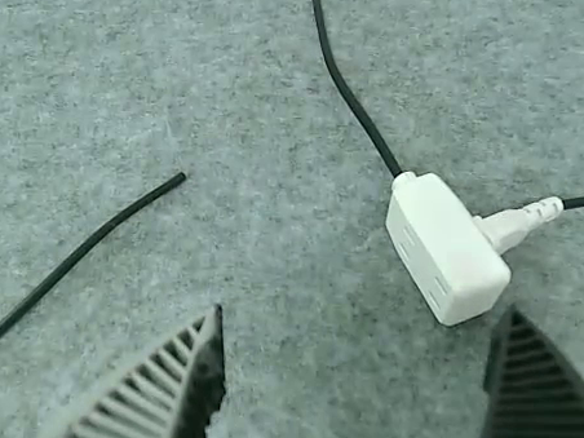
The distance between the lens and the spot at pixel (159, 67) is 10.9 inches.
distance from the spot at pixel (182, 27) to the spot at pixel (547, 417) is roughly 9.9 inches
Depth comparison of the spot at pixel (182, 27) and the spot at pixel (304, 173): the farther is the spot at pixel (182, 27).
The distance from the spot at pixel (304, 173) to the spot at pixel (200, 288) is 2.6 inches.
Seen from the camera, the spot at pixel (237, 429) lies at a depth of 7.8 inches.
